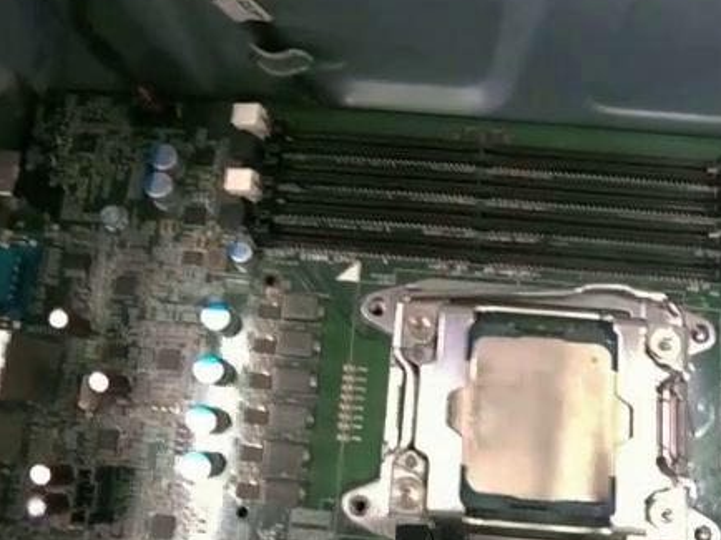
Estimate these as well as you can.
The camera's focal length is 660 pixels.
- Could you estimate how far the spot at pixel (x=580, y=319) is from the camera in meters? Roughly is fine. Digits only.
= 0.18
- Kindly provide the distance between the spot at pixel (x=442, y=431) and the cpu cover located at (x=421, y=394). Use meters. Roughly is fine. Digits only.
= 0.01
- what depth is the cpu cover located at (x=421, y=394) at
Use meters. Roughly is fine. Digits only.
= 0.18
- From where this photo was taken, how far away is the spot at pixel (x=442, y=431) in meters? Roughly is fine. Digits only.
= 0.18
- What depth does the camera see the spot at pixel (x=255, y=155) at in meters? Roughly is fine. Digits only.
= 0.19
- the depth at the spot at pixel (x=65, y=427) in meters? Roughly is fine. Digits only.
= 0.19
